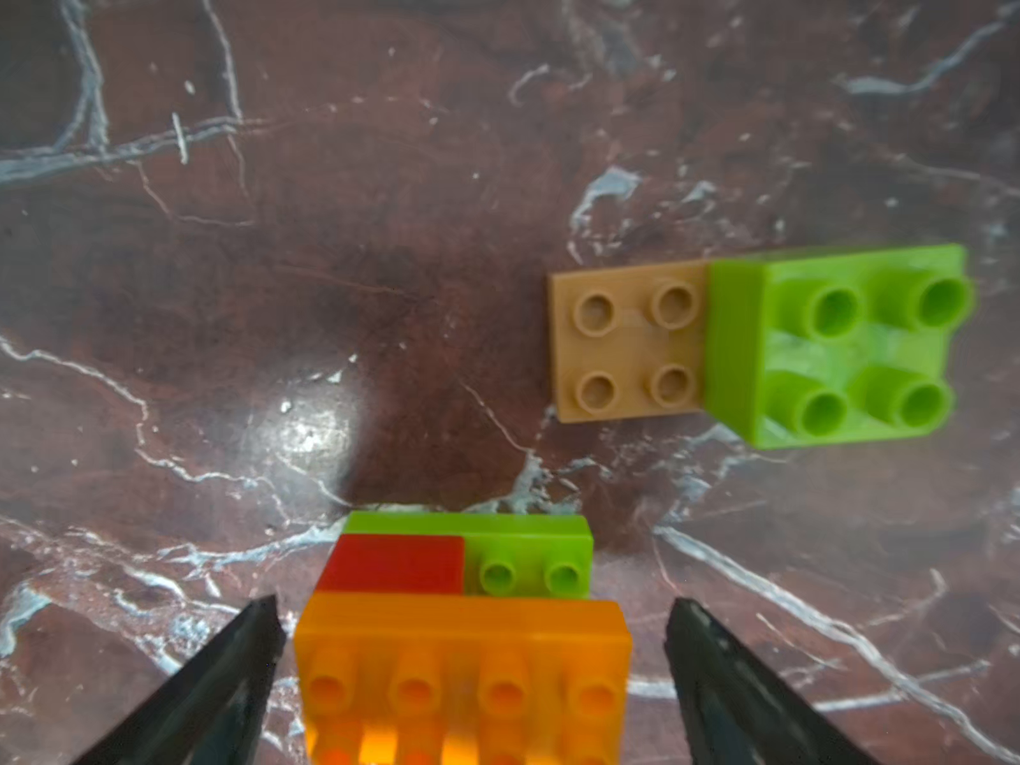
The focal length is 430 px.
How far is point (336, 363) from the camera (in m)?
0.107
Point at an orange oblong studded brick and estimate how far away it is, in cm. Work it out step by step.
Location: (469, 681)
Endpoints: (299, 677), (626, 677)
Apparent span = 626 - 299 = 327 px
Real span: about 6.1 cm
Distance from the camera = focal length * real span / apparent span = 430 * 6.1 / 327 = 8.0 cm
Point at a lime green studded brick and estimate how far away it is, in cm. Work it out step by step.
Location: (826, 333)
Endpoints: (834, 254), (843, 442)
Apparent span = sqrt((843 - 834)^2 + (442 - 254)^2) = 188 px
Real span: about 3.1 cm
Distance from the camera = focal length * real span / apparent span = 430 * 3.1 / 188 = 7.1 cm
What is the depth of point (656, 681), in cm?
13.0
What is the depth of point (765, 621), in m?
0.123
